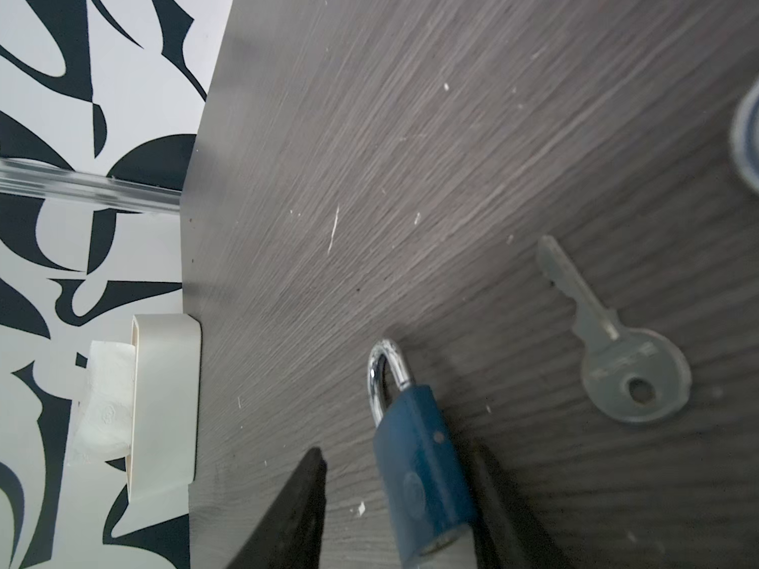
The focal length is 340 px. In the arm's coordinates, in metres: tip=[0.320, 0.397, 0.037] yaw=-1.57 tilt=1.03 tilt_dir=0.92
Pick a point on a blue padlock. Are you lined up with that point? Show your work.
Blue padlock: pixel (418, 465)
Spot straight below the gripper: (401, 462)
Gap right in the picture ~ 0.006 m
Gap up in the picture ~ 0.001 m
Picture right, in the arm's axes = (cos(yaw), sin(yaw)) = (cos(-1.57), sin(-1.57)) = (0.001, -1.000)
Picture up, in the arm's axes = (-sin(yaw), cos(yaw)) = (1.000, 0.001)
Move = gap right * picture right + gap up * picture up = 0.006 * (0.001, -1.000) + 0.001 * (1.000, 0.001) = (0.001, -0.006) m
Target = tip + move = (0.320, 0.397) + (0.001, -0.006) = (0.321, 0.391) m
Length of the move = sqrt(0.001**2 + (-0.006)**2) = 0.006 m
Lined up (within 0.02 m)? 0.006 < 0.02, so yes
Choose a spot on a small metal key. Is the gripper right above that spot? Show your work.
Small metal key: pixel (637, 378)
Spot straight below the gripper: (401, 462)
Gap right in the picture ~ 0.052 m
Gap up in the picture ~ 0.027 m
Picture right, in the arm's axes = (cos(yaw), sin(yaw)) = (cos(-1.57), sin(-1.57)) = (0.001, -1.000)
Picture up, in the arm's axes = (-sin(yaw), cos(yaw)) = (1.000, 0.001)
Move = gap right * picture right + gap up * picture up = 0.052 * (0.001, -1.000) + 0.027 * (1.000, 0.001) = (0.027, -0.052) m
Target = tip + move = (0.320, 0.397) + (0.027, -0.052) = (0.347, 0.345) m
Length of the move = sqrt(0.027**2 + (-0.052)**2) = 0.059 m
Lined up (within 0.02 m)? 0.059 >= 0.02, so no
